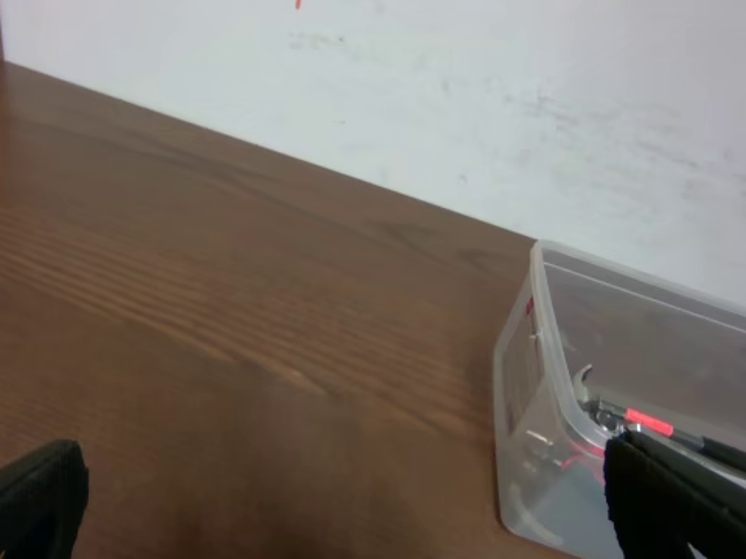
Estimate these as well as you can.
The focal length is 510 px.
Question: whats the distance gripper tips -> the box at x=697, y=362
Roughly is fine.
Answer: 40 centimeters

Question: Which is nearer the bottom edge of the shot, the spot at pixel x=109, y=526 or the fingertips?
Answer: the spot at pixel x=109, y=526

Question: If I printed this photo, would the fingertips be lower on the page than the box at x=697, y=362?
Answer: yes

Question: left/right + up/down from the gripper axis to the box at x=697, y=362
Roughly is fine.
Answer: right: 27 centimeters, down: 16 centimeters

